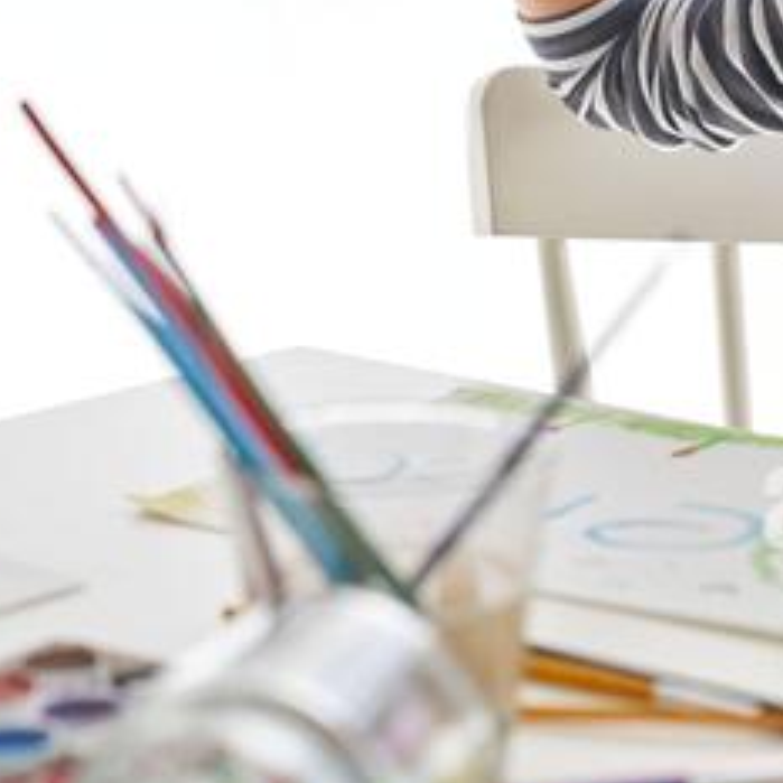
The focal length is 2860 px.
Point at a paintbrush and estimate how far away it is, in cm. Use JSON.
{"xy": [230, 391], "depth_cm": 73.8}
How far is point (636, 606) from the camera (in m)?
0.853
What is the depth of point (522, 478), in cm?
73.5
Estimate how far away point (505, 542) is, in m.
0.736
